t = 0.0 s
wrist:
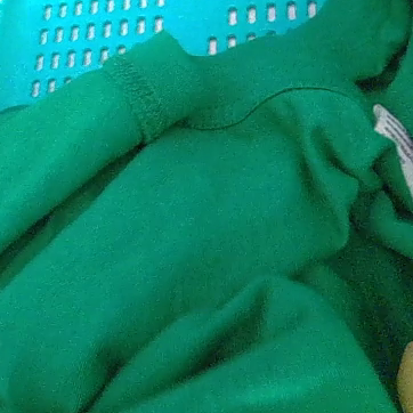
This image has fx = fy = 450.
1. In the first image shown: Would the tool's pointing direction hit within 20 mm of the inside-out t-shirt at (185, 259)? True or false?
true
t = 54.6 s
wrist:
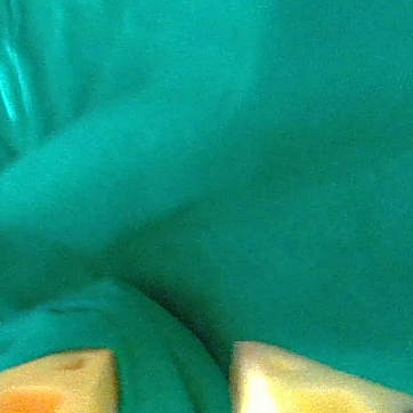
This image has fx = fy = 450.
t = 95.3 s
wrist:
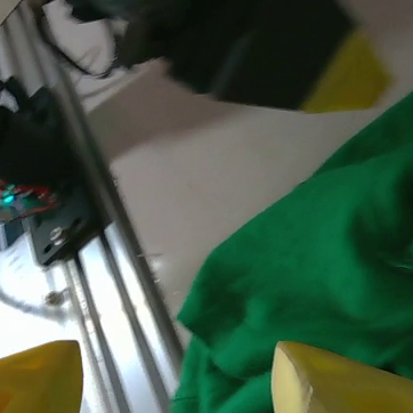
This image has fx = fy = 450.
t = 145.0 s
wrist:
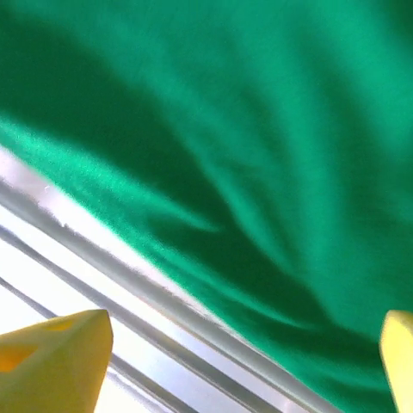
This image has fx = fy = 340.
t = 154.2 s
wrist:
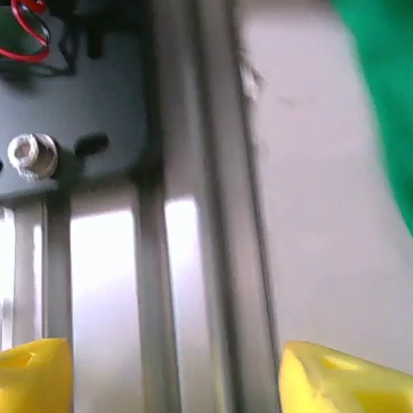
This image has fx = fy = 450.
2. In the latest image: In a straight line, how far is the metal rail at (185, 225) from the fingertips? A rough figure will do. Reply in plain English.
About 37 mm straight-line.
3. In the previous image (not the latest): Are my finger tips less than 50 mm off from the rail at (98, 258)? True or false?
false
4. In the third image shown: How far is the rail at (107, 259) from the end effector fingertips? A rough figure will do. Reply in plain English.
About 251 mm straight-line.
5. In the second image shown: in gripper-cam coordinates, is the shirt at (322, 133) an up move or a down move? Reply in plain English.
Direction: up.
